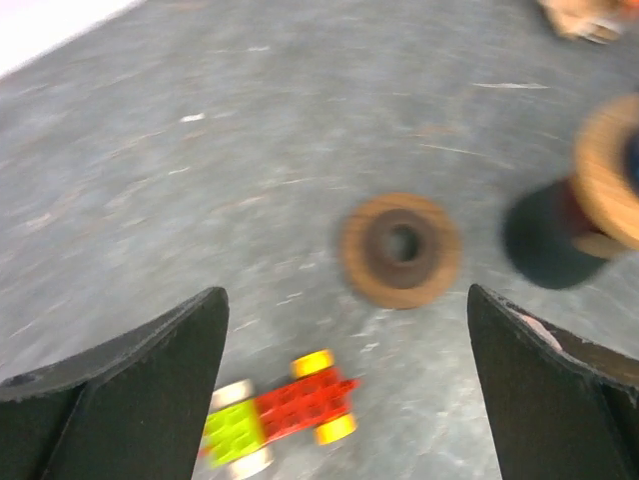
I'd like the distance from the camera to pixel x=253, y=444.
About 281 mm.
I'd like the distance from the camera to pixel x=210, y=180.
About 388 mm.
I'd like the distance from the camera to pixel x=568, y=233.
About 285 mm.
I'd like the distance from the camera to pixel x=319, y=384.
About 308 mm.
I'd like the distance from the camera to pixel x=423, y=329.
About 345 mm.
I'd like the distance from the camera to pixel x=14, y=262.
About 370 mm.
